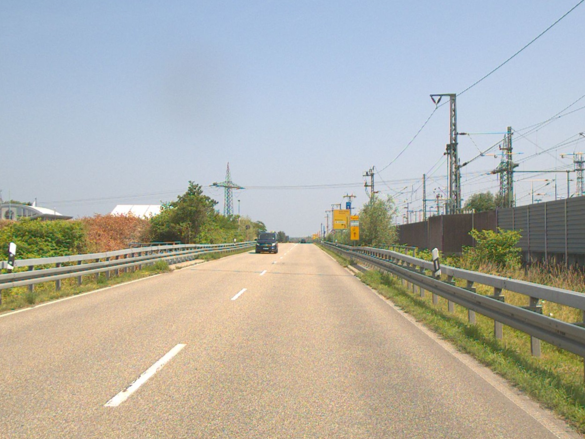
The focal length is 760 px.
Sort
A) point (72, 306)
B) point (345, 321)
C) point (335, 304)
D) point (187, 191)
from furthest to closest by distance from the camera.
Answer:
point (187, 191)
point (335, 304)
point (72, 306)
point (345, 321)

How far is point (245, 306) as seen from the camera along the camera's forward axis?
56.3 feet

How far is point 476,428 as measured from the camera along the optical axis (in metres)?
6.11

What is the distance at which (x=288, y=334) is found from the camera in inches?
481

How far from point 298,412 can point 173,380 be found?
2.05 m

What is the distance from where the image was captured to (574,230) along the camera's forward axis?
28165mm

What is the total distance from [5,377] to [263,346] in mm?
3725

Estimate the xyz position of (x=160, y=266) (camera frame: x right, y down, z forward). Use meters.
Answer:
(-5.46, 1.87, 31.55)

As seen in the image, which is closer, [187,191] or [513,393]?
[513,393]

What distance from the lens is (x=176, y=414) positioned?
6660 mm

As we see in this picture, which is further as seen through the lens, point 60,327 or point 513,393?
point 60,327

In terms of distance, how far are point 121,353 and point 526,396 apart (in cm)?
524

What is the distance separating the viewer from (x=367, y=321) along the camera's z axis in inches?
561

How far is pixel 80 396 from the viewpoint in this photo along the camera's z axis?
290 inches

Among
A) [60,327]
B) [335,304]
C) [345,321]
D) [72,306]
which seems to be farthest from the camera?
[335,304]

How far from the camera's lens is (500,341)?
36.1 feet

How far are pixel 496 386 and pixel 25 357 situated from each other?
585cm

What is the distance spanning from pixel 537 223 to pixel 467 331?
22586 millimetres

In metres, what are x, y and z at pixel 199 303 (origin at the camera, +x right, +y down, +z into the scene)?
(-2.17, 1.87, 17.68)

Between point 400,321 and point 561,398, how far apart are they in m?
7.25

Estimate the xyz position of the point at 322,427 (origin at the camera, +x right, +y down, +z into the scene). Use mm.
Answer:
(249, 1655, 6254)

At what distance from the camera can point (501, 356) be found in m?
9.19
